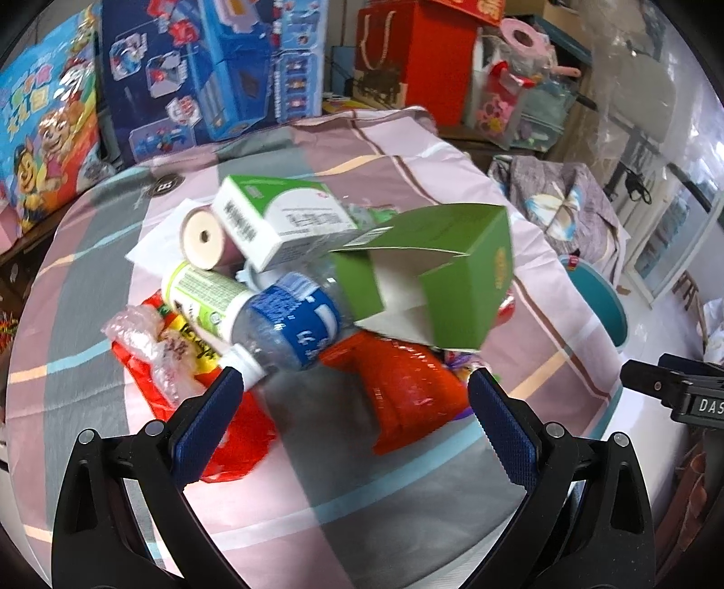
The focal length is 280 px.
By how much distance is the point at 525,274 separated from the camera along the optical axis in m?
0.300

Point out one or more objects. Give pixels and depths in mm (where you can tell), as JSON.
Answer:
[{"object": "red bag", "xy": [226, 435]}, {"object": "striped cloth", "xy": [362, 490], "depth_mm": 161}, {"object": "paper roll", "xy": [206, 234], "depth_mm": 206}, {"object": "open green carton", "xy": [435, 281], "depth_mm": 135}, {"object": "orange wrapper", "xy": [407, 390], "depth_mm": 172}, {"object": "clear water bottle", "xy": [283, 322]}]

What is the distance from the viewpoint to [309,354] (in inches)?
7.39

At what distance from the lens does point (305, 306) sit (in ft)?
0.609

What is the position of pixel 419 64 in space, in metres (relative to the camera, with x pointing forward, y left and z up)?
(0.489, -0.160, 0.556)

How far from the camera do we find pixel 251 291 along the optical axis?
0.692 ft

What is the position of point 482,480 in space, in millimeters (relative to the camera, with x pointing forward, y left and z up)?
(165, -100, -144)

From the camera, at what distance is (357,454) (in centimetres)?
17.9

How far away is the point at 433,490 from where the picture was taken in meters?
0.162

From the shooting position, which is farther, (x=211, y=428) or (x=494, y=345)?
(x=494, y=345)

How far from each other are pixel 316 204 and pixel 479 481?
28.0cm

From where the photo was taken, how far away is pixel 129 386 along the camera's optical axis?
0.183 metres

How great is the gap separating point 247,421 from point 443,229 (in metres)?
0.172

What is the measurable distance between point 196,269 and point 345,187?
265 millimetres

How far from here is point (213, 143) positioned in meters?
0.395

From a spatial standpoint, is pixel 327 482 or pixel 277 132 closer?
pixel 327 482

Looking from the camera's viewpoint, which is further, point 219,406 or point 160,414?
point 160,414

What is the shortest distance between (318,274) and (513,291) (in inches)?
8.86
